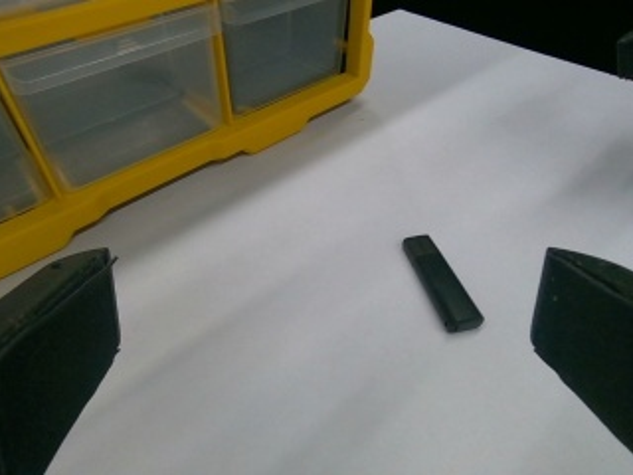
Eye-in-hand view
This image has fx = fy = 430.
> Estimate how far from the lens the stick at pixel (444,284) is. Answer in m.
0.219
> Estimate how far from the lens the organizer at pixel (105,119) is. Answer in m.
0.244
> So how long's the stick at pixel (444,284) (m)?
0.061
